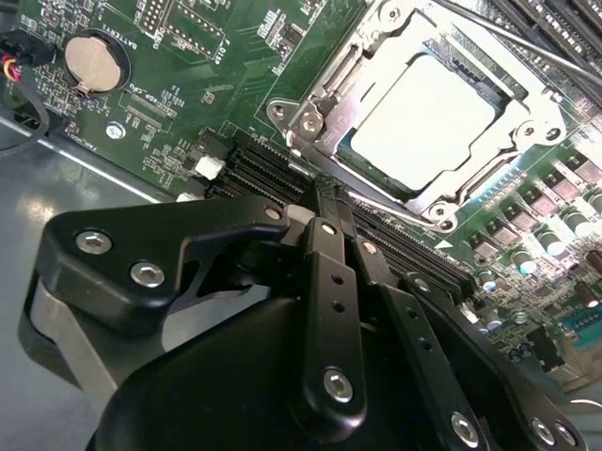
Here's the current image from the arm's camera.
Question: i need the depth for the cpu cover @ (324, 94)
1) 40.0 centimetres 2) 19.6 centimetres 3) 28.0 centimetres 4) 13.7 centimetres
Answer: 4

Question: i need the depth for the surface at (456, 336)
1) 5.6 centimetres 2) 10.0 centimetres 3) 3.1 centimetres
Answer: 2

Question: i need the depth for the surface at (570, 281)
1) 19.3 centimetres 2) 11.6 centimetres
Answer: 1

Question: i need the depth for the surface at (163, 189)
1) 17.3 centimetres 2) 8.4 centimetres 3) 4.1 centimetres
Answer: 1

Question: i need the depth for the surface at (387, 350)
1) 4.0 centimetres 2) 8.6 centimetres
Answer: 2

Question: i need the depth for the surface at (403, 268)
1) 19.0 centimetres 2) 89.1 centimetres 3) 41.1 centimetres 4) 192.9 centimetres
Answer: 1

